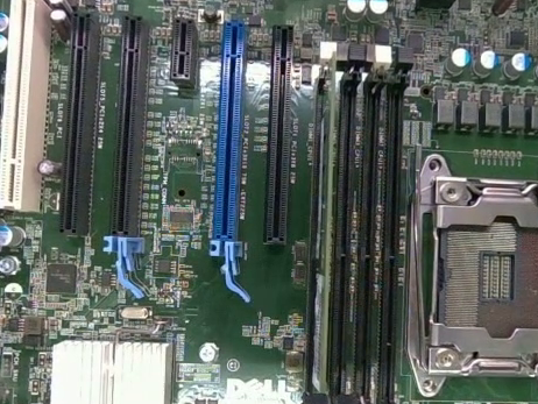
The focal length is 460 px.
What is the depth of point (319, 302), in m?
0.193
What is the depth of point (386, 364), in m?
0.193
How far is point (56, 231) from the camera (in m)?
0.190
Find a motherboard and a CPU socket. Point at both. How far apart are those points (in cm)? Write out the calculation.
Motherboard: at (246, 185), depth ≈ 19.5 cm
CPU socket: at (500, 305), depth ≈ 19.6 cm
Difference in the image plane ≈ 12.0 cm
Depth difference = 19.6 − 19.5 = 0.1 cm
Straight-line distance = √(difference in the image plane² + depth difference²) = √(12.0² + 0.1²) = 12.0 cm
